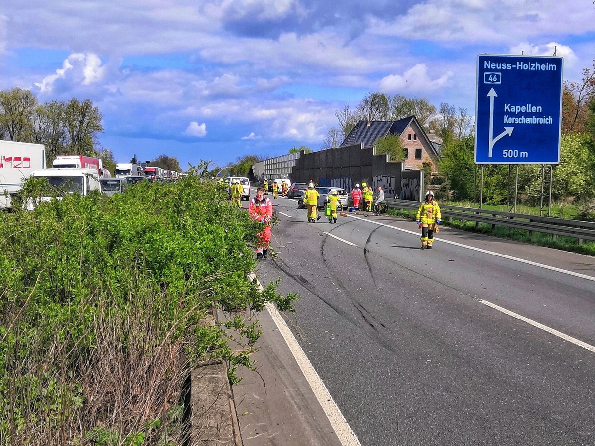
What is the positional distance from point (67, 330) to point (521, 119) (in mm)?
17473

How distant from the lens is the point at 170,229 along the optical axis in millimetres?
6024

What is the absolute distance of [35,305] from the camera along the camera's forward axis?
3.66 m

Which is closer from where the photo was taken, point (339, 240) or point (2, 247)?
point (2, 247)

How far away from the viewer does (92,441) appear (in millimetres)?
2745

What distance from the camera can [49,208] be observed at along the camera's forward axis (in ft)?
25.9

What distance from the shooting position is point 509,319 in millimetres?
7319

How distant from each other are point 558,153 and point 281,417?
53.7 ft

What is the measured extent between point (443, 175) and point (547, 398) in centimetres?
3835

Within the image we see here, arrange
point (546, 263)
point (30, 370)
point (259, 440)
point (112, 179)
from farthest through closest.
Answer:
point (112, 179) > point (546, 263) > point (259, 440) > point (30, 370)

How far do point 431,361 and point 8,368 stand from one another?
160 inches

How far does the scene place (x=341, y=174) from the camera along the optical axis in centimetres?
5184

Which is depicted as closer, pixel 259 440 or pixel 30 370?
pixel 30 370

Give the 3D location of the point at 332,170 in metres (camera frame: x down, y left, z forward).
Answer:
(-5.31, -3.51, 55.06)

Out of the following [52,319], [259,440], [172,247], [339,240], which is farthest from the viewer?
[339,240]

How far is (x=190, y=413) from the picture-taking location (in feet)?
11.5

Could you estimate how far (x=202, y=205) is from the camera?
8079 millimetres

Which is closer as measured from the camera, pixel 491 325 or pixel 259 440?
pixel 259 440

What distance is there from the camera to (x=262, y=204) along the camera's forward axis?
13102mm

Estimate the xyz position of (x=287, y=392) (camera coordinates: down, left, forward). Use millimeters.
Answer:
(1561, 96, 5031)

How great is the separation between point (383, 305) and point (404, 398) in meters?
3.36

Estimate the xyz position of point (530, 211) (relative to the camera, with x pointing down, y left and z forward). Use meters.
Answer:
(-0.58, -11.36, 26.56)

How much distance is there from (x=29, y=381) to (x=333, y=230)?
17.2 meters
